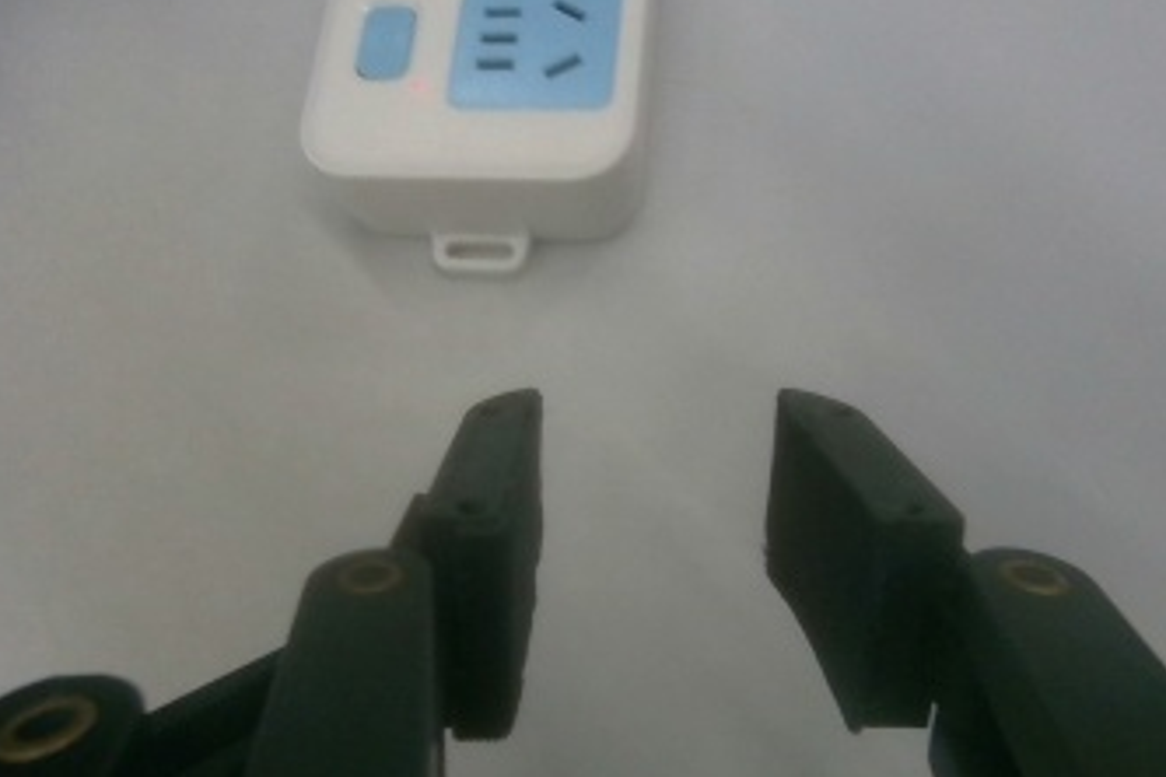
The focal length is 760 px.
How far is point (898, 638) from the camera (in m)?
0.073
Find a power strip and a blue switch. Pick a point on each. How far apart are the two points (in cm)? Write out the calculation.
Power strip: pixel (474, 92), depth ≈ 15.7 cm
Blue switch: pixel (386, 36), depth ≈ 16.3 cm
Gap in the image plane ≈ 2.5 cm
Depth gap = 16.3 - 15.7 = 0.6 cm
Straight-line distance = sqrt(gap in the image plane^2 + depth gap^2) = sqrt(2.5^2 + 0.6^2) = 2.6 cm
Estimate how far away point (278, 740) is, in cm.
5.3
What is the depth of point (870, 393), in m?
0.161
